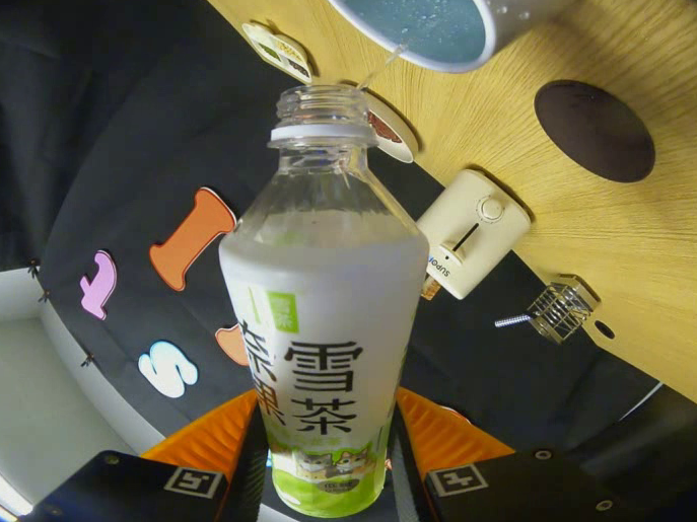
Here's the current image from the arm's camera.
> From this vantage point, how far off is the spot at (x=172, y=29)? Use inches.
I'd estimate 27.2 inches.
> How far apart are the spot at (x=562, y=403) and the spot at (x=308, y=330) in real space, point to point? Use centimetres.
Straight line: 91.1 centimetres.
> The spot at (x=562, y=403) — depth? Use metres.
Approximately 0.657 metres.
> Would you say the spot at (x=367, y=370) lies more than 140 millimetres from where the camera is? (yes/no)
no
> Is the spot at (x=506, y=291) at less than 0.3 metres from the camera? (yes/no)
no
